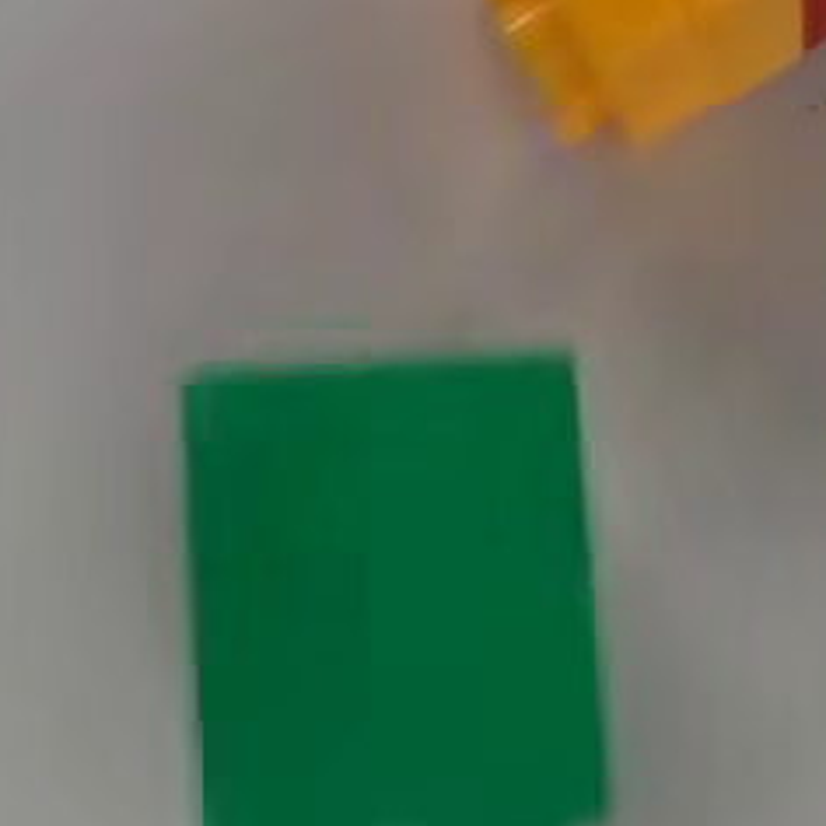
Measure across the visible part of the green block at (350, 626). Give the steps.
Real span ≈ 3.1 cm
Edges: (198, 635), (593, 614)
Apparent span = √((593 − 198)² + (635 − 614)²) = 396 px
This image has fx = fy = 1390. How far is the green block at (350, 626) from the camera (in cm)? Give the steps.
Distance = focal length × real span / apparent span = 1390 × 3.1 / 396 = 10.9 cm
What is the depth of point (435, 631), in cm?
10.7
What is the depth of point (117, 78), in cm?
14.7
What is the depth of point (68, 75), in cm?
14.7
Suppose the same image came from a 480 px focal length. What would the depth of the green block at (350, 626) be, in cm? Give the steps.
Distance = focal length × real span / apparent span = 480 × 3.1 / 396 = 3.8 cm
